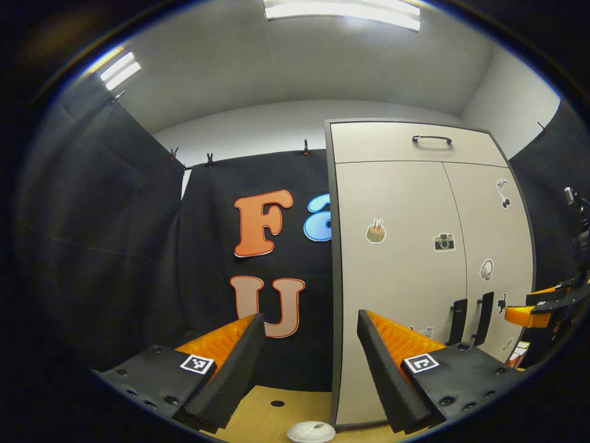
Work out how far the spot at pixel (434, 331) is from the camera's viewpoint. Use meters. 0.249
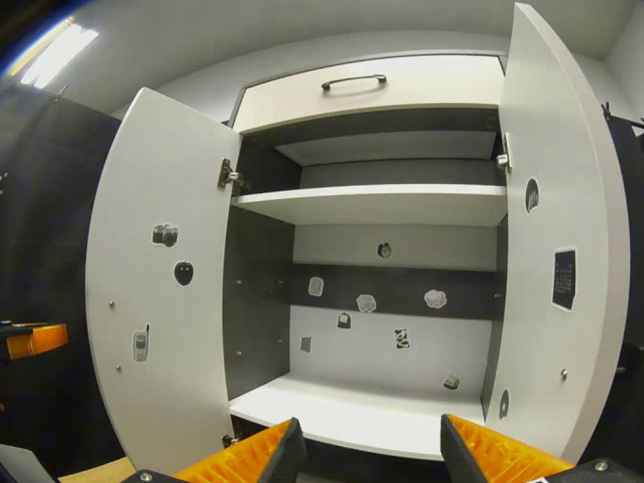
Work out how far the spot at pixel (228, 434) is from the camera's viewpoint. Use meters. 0.435
